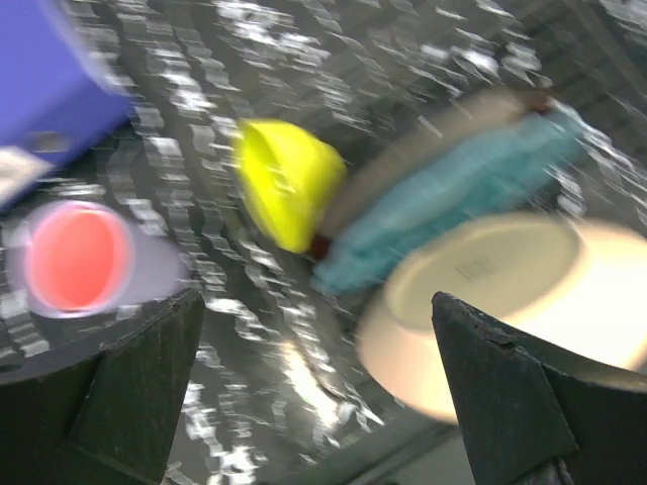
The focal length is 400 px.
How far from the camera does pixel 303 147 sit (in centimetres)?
30.0

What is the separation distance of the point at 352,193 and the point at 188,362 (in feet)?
0.465

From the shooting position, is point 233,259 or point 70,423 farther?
point 233,259

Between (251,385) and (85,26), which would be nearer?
(251,385)

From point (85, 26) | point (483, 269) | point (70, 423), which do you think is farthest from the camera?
point (85, 26)

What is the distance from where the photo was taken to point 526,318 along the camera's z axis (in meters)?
0.217

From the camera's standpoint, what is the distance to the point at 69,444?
0.070 metres

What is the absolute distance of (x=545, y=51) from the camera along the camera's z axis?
39.8 cm

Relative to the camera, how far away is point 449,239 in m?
0.332

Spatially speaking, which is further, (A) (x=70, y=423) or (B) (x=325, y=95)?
(B) (x=325, y=95)

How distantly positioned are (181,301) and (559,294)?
20.1 centimetres

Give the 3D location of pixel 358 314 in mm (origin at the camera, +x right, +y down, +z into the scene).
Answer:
(33, 68, 390)

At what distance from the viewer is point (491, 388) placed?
0.323 feet

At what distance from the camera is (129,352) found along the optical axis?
0.091 m

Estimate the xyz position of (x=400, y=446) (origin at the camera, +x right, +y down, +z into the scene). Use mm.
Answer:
(72, 191, 373)

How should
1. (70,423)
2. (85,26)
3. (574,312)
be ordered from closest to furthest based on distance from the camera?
(70,423)
(574,312)
(85,26)

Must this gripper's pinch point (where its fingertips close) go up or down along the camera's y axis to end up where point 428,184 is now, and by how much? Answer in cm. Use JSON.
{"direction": "up", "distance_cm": 5.3}

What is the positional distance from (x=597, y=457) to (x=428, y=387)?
0.175 m

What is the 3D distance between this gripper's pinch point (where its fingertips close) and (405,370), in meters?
0.125

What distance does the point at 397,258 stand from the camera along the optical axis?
0.334 m

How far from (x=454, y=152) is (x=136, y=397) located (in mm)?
182

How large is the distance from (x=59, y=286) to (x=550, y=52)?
1.645 feet

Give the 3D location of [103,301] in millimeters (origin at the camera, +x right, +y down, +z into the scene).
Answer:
(-164, 41, 290)

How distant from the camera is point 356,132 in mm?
411

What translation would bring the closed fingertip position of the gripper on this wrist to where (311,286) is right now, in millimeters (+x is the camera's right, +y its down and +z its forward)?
(-11, 21, 248)

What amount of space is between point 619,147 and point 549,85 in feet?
0.296

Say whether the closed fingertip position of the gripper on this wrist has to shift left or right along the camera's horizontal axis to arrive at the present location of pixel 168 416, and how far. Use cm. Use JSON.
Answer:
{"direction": "left", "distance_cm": 4.4}
